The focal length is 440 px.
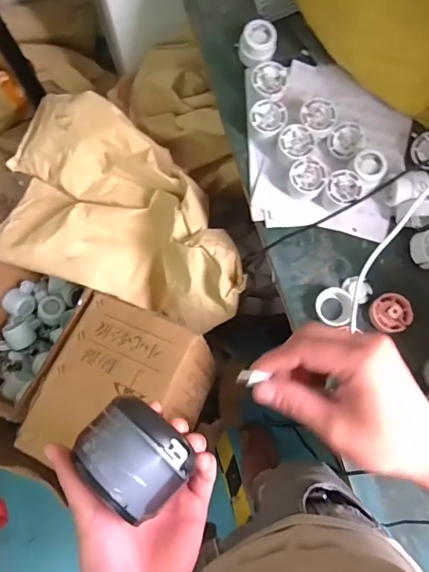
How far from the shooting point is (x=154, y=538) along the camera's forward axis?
0.317 metres

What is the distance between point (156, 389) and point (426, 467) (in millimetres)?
529

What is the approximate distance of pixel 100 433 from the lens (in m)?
0.288

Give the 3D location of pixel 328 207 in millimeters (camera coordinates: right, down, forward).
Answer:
(175, -121, 671)

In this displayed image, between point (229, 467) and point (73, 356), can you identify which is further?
point (229, 467)

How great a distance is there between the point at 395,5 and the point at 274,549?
628 millimetres

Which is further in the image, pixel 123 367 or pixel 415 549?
pixel 123 367

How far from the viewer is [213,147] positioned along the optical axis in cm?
90.0

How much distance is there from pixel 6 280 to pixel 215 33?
0.650m

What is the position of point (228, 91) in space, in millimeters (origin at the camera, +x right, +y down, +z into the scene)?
(23, -317, 714)

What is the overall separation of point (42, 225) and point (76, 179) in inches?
4.58

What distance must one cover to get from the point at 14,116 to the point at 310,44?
873 millimetres

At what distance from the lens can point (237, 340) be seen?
3.309 ft

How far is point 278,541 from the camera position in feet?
1.367

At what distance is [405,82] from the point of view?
25.65 inches

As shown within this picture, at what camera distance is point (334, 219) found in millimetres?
689

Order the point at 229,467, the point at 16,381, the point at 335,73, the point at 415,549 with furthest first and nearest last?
the point at 229,467
the point at 16,381
the point at 335,73
the point at 415,549

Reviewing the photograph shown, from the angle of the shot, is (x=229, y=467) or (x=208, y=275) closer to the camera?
(x=208, y=275)

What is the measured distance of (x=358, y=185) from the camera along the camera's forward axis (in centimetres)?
63.9

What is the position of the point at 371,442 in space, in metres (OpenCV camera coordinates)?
(0.097, 0.097, 0.270)

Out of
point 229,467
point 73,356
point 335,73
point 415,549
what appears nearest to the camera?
point 415,549

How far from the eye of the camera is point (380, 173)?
64.4 cm

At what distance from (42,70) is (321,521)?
4.411ft
